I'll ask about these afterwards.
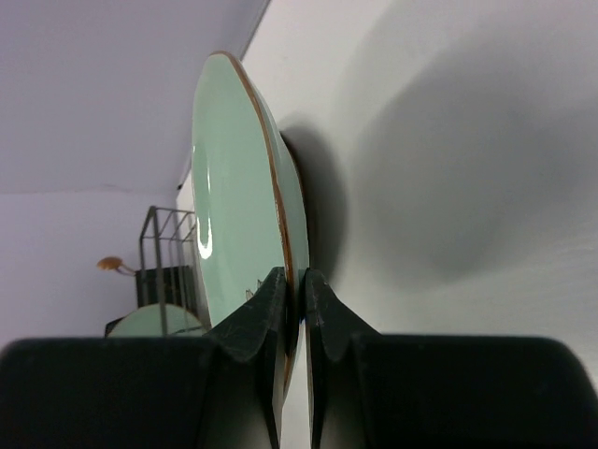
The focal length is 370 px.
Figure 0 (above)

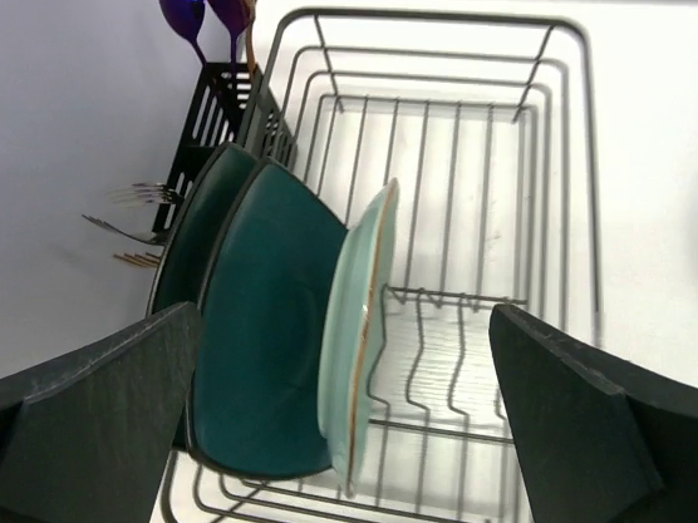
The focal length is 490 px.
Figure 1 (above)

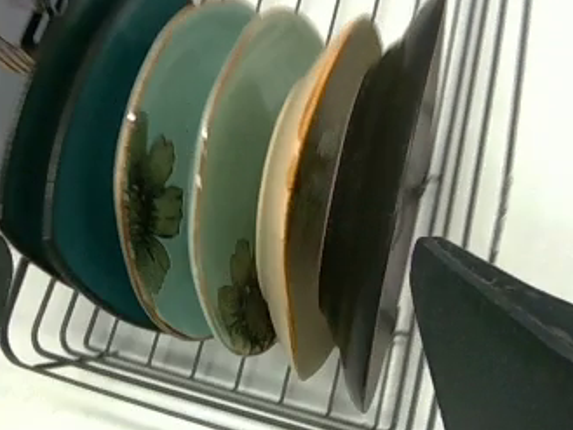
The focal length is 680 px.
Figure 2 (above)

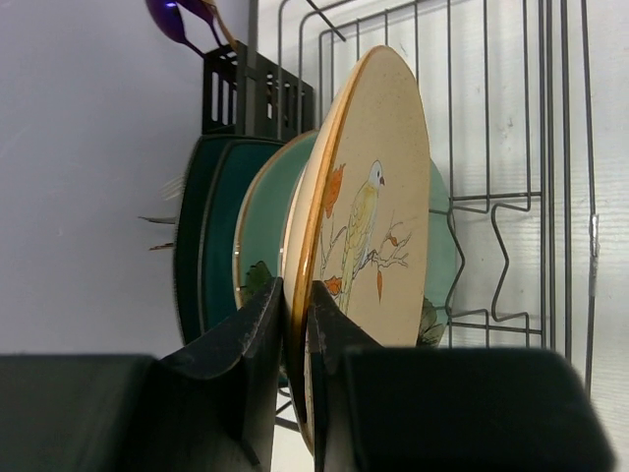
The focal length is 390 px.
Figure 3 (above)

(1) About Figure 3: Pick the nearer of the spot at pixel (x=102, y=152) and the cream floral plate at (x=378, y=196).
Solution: The cream floral plate at (x=378, y=196).
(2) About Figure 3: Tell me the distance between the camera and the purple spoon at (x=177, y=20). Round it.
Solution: Around 33 cm.
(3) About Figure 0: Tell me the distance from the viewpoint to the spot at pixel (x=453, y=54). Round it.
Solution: Around 23 cm.
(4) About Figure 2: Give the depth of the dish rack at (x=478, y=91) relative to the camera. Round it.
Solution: Around 52 cm.
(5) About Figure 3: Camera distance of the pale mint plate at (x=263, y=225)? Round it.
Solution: Around 25 cm.
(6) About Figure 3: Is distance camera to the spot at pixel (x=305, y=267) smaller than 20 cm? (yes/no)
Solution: Yes.
